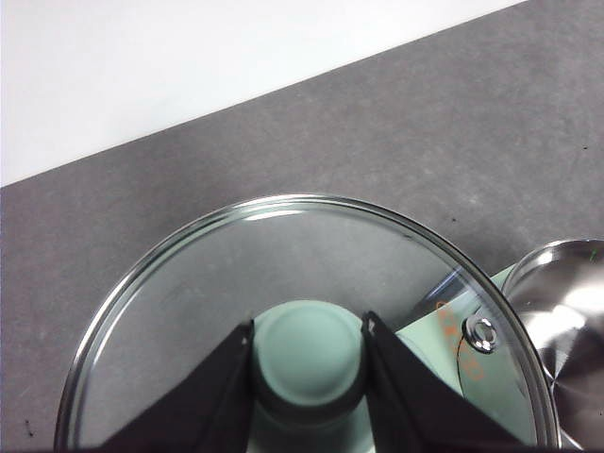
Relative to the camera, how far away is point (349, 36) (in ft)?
1.949

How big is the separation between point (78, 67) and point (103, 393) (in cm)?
39.9

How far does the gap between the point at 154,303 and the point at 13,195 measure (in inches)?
17.29

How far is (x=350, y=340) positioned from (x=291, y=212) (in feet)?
0.255

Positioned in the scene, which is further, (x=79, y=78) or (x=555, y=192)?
(x=555, y=192)

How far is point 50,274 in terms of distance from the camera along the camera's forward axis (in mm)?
435

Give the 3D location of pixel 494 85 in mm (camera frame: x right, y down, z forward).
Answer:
(263, -202, 614)

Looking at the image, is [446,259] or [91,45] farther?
[91,45]

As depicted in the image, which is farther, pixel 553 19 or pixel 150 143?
pixel 553 19

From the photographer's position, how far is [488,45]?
66.4 cm

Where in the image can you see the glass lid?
(303,311)

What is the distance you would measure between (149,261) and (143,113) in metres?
0.415

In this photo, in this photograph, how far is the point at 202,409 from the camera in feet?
0.253

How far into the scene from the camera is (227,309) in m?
0.160

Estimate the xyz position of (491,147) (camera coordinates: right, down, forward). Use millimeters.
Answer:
(232, -101, 548)

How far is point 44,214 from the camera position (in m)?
0.474

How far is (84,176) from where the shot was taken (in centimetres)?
50.3

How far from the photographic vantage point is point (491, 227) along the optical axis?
0.483 meters
